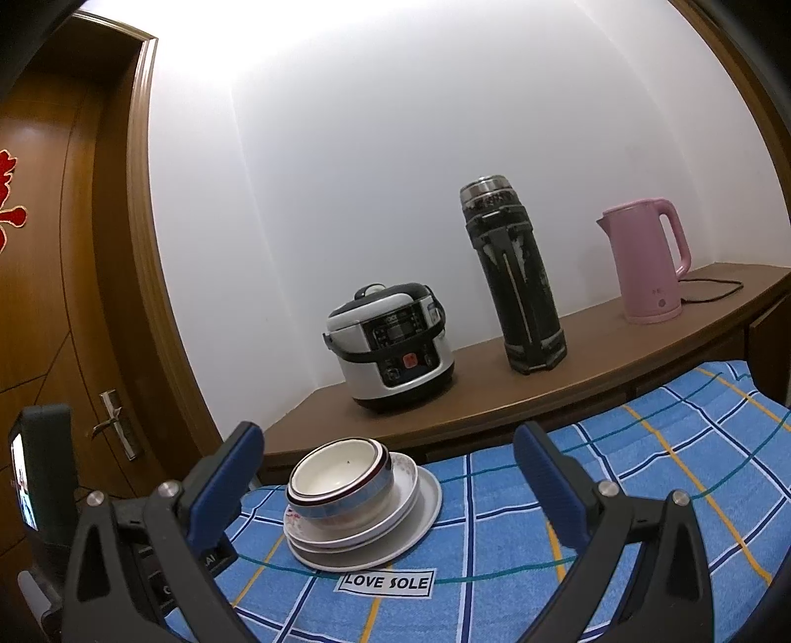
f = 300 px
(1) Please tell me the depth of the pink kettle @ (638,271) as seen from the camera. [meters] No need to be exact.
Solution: Roughly 0.41 meters.
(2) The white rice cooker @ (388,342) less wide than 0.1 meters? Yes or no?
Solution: No
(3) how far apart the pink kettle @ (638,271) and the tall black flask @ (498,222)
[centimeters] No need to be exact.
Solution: Estimated: 30 centimeters.
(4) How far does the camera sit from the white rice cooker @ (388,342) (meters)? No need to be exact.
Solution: 0.49 meters or so.
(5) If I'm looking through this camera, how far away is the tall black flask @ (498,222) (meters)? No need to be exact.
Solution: The depth is 0.42 meters.
